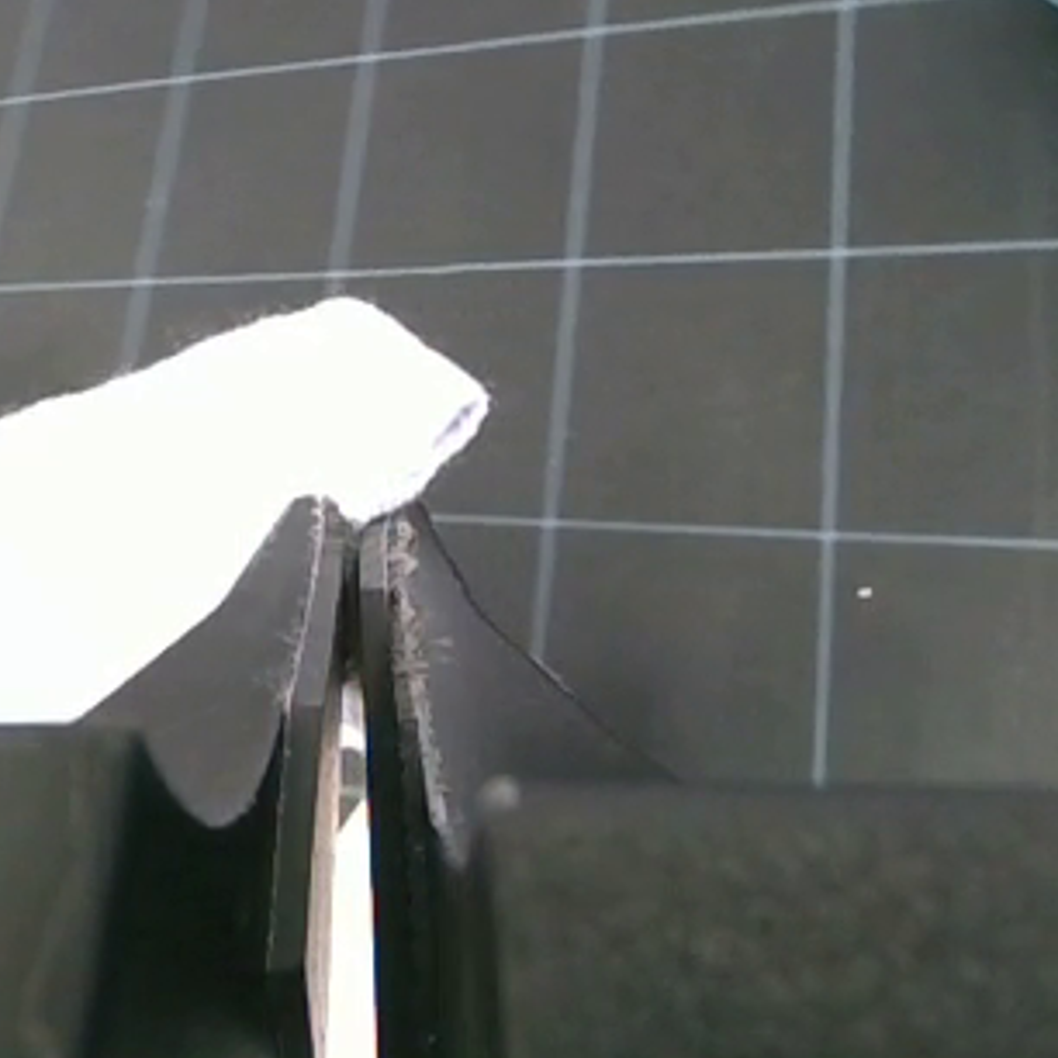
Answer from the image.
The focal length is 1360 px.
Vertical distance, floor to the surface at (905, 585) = 0 millimetres
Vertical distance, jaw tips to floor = 367 millimetres
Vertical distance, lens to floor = 499 millimetres
